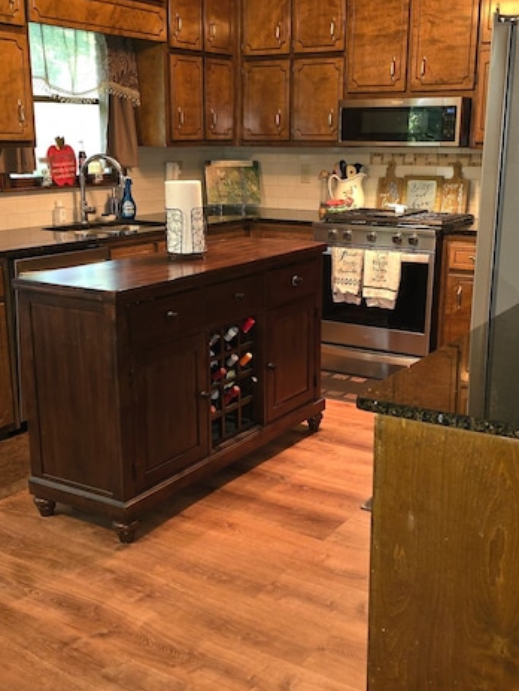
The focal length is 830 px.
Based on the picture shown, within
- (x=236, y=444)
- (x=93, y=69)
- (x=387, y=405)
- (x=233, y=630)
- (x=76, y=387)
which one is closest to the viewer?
(x=387, y=405)

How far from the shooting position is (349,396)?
463cm

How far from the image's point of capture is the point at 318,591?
8.47ft

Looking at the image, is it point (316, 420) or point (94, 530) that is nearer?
point (94, 530)

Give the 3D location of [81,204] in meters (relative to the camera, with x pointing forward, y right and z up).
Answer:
(4.89, -1.05, 0.83)

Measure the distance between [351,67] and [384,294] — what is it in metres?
1.46

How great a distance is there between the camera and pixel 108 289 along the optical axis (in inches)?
106

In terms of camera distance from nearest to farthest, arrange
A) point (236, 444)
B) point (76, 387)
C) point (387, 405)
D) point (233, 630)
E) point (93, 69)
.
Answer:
point (387, 405) < point (233, 630) < point (76, 387) < point (236, 444) < point (93, 69)

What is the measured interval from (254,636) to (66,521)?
102 cm

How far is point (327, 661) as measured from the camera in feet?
7.32

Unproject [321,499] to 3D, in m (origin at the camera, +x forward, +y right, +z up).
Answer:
(3.27, 0.24, -0.61)

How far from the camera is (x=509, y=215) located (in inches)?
101

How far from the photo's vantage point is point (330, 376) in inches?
198

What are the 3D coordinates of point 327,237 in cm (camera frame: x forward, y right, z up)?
(495, 40, 64)

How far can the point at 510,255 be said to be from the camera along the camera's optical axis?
2593mm

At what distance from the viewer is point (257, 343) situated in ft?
11.6

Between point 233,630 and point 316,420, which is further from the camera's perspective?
point 316,420

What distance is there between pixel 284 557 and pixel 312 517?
340 millimetres

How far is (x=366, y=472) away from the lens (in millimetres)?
3543

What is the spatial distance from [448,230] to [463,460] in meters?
3.32

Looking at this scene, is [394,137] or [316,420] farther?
[394,137]

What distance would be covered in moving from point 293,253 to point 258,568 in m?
1.45

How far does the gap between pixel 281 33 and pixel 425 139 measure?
1.25 meters
